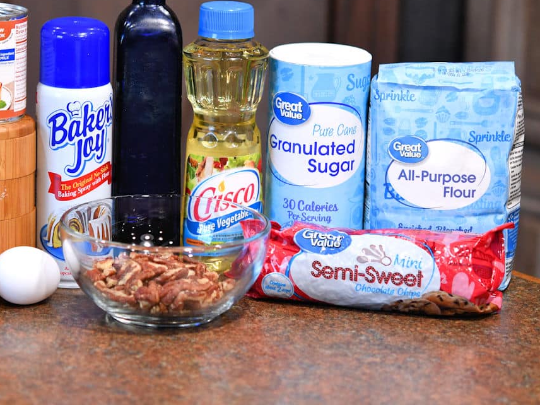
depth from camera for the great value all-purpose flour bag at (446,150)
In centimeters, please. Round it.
105 centimetres

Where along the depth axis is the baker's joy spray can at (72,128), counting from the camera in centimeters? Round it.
105 centimetres

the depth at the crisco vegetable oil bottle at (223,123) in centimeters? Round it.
109 centimetres

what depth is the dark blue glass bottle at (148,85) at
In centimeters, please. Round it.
108 centimetres

